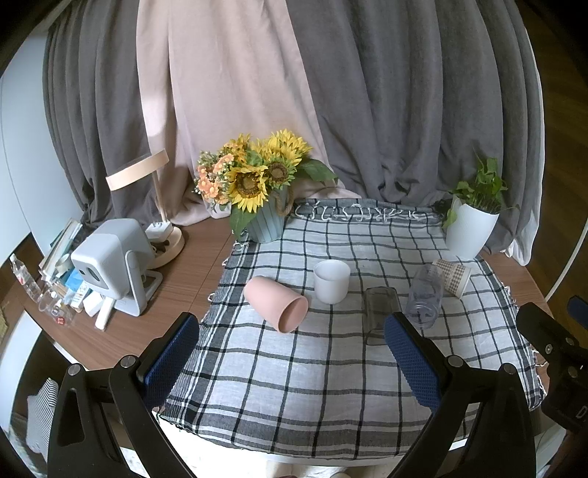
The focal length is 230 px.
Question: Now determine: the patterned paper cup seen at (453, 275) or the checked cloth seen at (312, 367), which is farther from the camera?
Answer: the patterned paper cup

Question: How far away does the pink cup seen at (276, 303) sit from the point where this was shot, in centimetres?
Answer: 35.1 cm

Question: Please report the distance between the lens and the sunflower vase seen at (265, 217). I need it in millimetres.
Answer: 529 mm

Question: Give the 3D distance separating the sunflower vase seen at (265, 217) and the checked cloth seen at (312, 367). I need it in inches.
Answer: 13.7 in

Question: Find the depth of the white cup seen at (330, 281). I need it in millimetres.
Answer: 379 mm

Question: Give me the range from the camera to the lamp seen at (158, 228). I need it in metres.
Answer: 0.592 m

